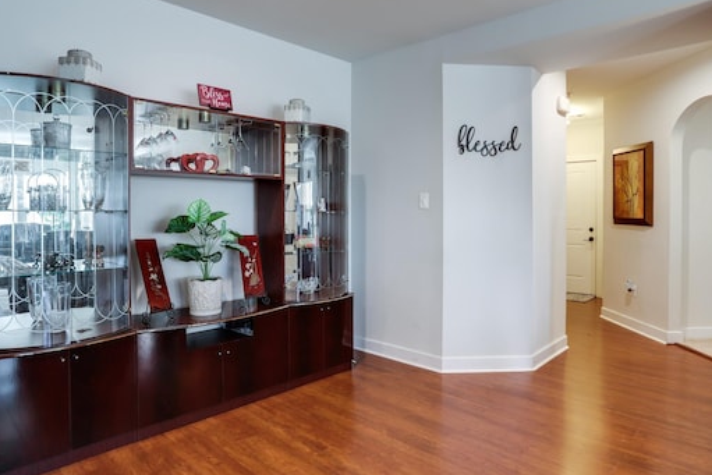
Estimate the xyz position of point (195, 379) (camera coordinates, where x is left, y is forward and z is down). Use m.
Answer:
(0.98, 2.95, 0.87)

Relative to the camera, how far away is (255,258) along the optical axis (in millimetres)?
3533

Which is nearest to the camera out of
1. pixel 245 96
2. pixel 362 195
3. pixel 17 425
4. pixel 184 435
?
pixel 17 425

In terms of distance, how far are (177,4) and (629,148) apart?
4704 millimetres

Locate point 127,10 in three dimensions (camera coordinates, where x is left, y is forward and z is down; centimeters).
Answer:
(145, 295, -145)

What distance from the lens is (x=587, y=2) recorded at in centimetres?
285

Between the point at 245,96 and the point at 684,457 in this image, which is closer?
the point at 684,457

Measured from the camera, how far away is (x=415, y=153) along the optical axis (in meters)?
3.94

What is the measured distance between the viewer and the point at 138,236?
3.09 metres

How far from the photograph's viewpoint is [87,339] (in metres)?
2.55

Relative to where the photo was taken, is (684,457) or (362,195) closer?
(684,457)

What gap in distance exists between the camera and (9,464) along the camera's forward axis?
233 cm

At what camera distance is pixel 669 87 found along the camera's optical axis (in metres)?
4.43

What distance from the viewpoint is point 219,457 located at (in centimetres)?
256

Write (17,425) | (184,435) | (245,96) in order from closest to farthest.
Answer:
(17,425)
(184,435)
(245,96)

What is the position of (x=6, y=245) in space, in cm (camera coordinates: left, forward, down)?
(179, 246, 4)

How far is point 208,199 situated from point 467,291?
217 cm

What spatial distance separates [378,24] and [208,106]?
4.60 feet

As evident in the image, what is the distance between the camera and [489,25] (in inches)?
132

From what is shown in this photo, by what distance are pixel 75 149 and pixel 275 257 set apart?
1.48 metres

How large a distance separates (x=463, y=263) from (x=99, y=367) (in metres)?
2.62

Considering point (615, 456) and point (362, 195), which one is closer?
point (615, 456)

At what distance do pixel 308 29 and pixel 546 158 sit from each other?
2.28 metres
